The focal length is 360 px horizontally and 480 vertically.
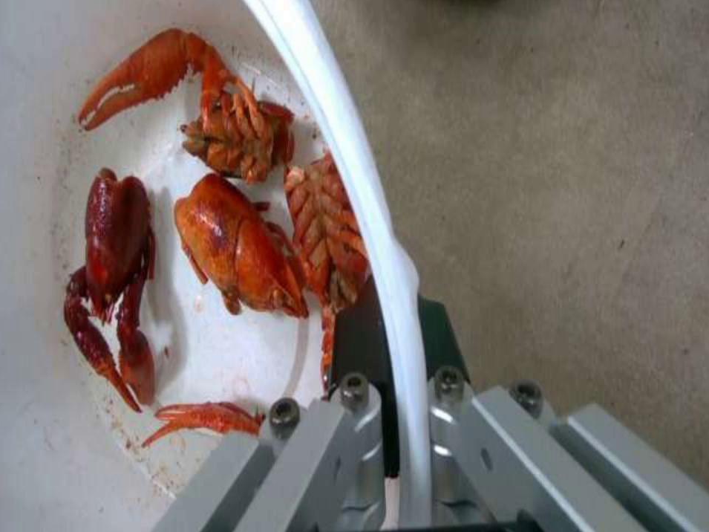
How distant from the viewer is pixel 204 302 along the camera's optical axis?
0.177 meters

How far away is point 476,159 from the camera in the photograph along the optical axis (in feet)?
2.273

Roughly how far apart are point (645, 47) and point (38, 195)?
0.763 metres

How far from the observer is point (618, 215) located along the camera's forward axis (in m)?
0.603

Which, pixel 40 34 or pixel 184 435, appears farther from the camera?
pixel 184 435

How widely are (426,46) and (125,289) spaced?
2.209ft

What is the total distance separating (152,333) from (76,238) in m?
0.052

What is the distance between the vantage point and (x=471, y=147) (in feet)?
2.278

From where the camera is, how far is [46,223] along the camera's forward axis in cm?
17.5

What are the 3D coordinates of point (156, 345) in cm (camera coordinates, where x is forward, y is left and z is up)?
(18.3, 10.1, -3.0)

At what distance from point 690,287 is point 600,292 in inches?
4.71

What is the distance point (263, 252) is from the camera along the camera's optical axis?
0.480 feet

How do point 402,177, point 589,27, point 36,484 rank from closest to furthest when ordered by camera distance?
point 36,484, point 589,27, point 402,177

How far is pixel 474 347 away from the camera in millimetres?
732

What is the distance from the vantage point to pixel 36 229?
174mm

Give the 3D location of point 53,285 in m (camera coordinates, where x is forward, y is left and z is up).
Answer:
(0.181, 0.152, -0.007)

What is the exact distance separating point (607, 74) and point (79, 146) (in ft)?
2.350

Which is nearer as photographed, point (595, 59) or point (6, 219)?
point (6, 219)

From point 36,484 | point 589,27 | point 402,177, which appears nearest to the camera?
point 36,484

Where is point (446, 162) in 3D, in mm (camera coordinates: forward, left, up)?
(716, -183, 154)

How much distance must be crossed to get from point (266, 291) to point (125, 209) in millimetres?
75

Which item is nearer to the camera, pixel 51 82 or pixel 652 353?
pixel 51 82

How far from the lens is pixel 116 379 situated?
0.176 meters
